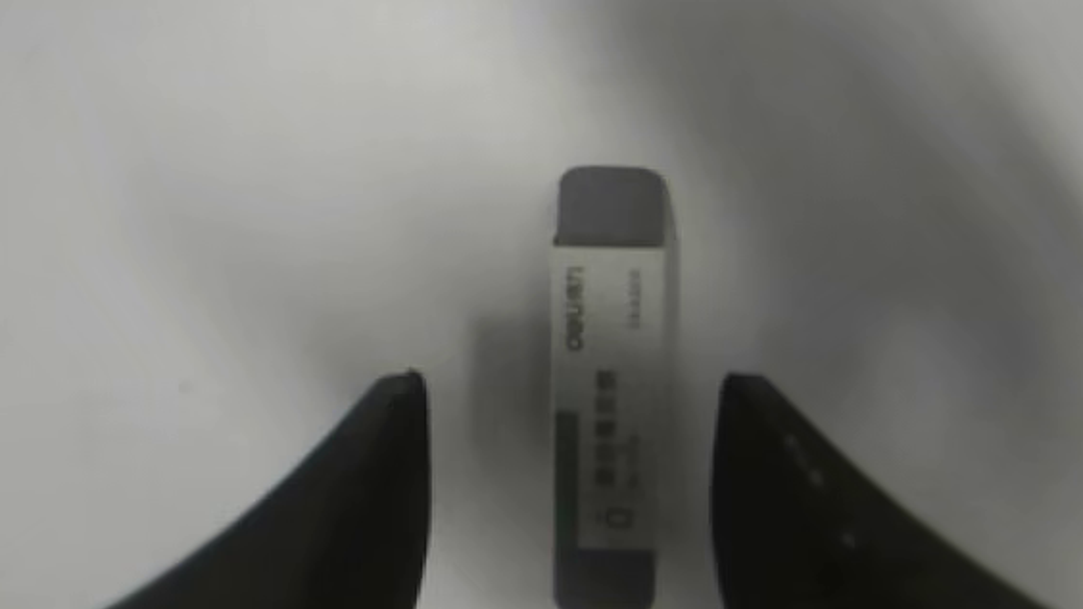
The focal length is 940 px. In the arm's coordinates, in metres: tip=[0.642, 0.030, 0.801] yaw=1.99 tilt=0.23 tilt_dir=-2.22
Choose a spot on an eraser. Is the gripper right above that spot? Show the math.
Eraser: at (607, 410)
Where the gripper would land: (585, 404)
Error right in the image ≈ 0.003 m
Error up in the image ≈ -0.001 m
Image right, in the arm's axes = (cos(yaw), sin(yaw)) = (cos(1.99), sin(1.99)) = (-0.407, 0.913)
Image up, in the arm's axes = (-sin(yaw), cos(yaw)) = (-0.913, -0.407)
Move = error right × image right + error up × image up = 0.003 × (-0.407, 0.913) + (-0.001) × (-0.913, -0.407) = (0.000, 0.003) m
Target = tip + move = (0.642, 0.030) + (0.000, 0.003) = (0.642, 0.033) m
Distance to move = √(0.000² + 0.003²) = 0.003 m
Lined up (within 0.02 m)? 0.003 < 0.02, so yes
